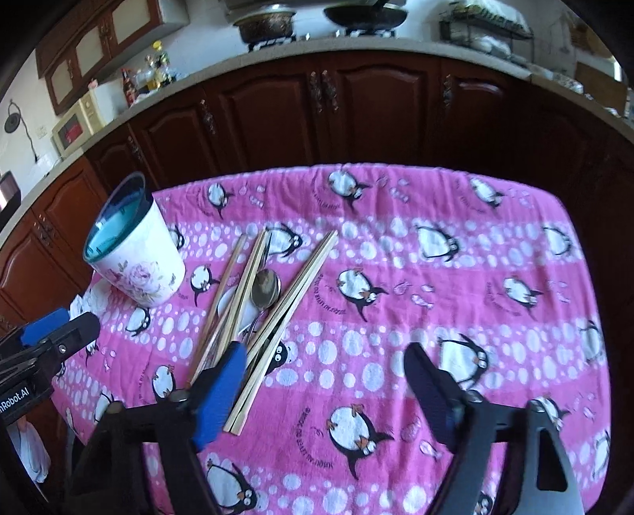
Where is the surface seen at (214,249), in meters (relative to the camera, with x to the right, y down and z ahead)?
(-0.143, -0.013, 0.324)

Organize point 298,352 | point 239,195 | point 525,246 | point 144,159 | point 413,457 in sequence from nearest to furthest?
point 413,457
point 298,352
point 525,246
point 239,195
point 144,159

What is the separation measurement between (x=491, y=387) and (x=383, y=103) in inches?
33.15

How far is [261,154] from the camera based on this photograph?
876mm

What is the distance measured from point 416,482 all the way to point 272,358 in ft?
0.547

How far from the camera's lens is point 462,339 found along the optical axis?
18.8 centimetres

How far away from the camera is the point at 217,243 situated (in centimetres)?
33.1

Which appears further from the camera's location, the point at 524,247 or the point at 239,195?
the point at 239,195

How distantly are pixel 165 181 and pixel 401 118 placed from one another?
1.019 m

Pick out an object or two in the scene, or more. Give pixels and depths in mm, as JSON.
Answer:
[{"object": "white spoon", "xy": [226, 301], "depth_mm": 255}, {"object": "pink penguin-print cloth", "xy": [397, 258], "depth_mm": 266}, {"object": "metal spoon", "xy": [267, 288], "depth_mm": 242}]

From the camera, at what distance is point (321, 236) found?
0.305 m

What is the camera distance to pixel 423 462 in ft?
0.406

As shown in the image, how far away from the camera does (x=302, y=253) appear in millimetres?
292

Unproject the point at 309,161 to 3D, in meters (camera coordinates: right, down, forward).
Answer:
(-0.028, -0.368, 0.894)

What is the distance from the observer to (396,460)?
129 mm

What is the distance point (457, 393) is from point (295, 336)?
17.3 centimetres

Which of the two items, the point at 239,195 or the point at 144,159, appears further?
the point at 144,159

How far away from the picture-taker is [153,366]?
21.2 cm
